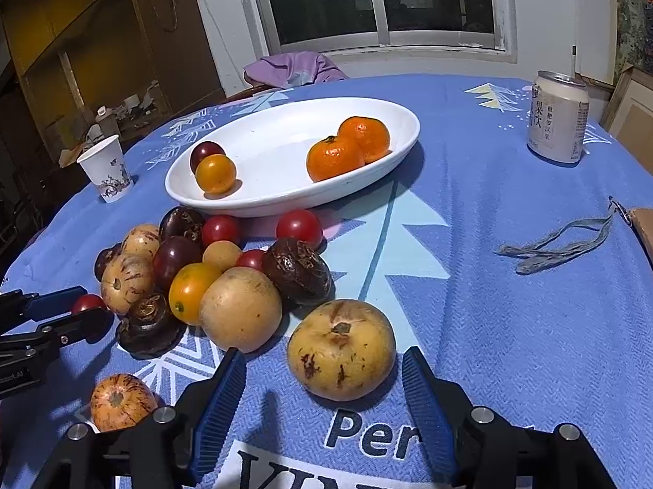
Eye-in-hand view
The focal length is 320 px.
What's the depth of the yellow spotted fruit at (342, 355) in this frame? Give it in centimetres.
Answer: ~11.3 centimetres
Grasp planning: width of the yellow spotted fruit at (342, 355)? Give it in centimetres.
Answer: ~4.4 centimetres
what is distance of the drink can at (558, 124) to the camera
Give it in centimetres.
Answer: ~21.7 centimetres
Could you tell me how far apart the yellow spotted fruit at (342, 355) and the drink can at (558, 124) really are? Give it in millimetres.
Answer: ~296 millimetres
